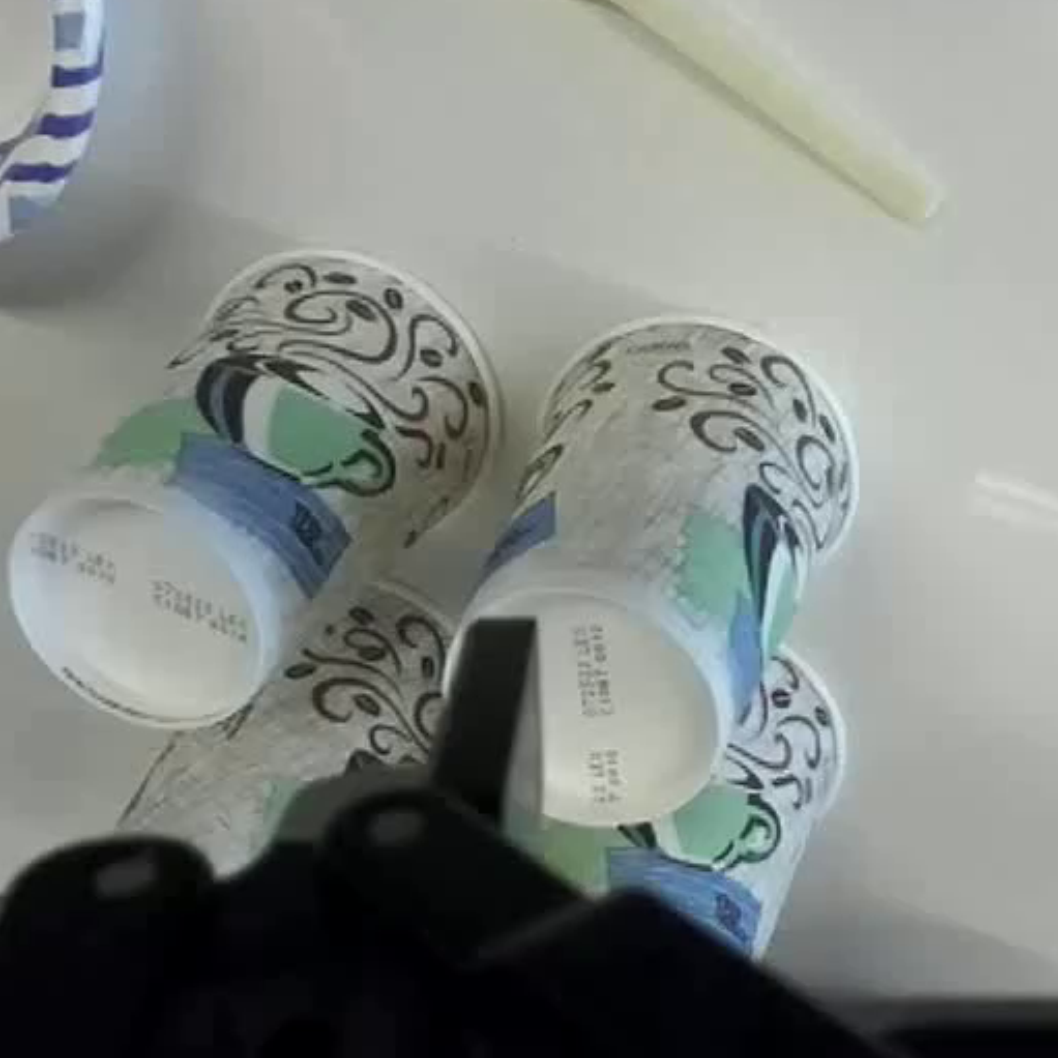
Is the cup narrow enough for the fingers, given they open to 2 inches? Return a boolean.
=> False
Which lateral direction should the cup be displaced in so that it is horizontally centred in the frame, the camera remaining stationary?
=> Right.
